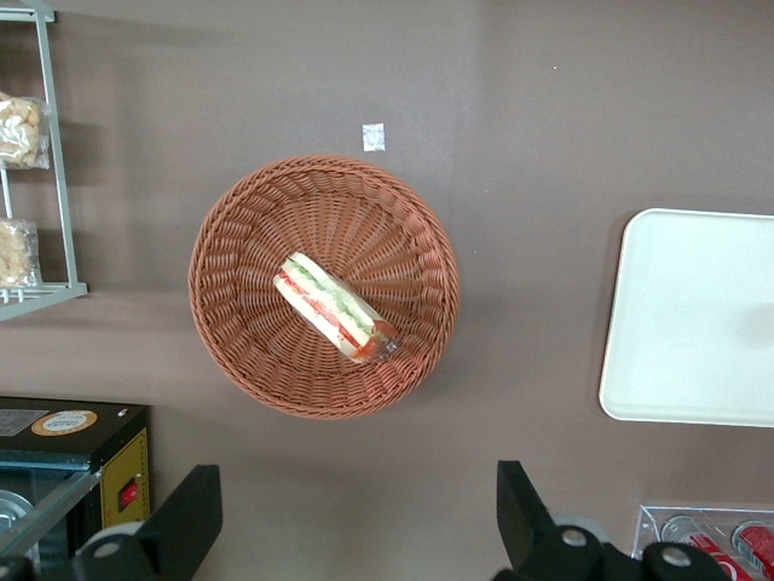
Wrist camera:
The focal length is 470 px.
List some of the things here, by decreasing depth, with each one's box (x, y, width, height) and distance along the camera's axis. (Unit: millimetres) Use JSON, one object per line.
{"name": "clear plastic bin", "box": [633, 506, 141, 75], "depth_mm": 614}
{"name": "red soda can", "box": [662, 516, 91, 65], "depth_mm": 610}
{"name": "white tray", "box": [600, 209, 174, 218], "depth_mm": 578}
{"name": "brown wicker basket", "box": [189, 156, 271, 263], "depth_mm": 541}
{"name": "clear plastic snack bag", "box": [0, 219, 41, 70], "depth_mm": 485}
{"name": "gray metal rack", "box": [0, 0, 88, 321], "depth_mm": 479}
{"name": "black and yellow machine", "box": [0, 397, 151, 173], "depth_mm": 478}
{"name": "clear plastic snack bag", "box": [0, 93, 51, 76], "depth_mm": 475}
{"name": "wrapped sandwich", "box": [273, 252, 125, 110], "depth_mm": 460}

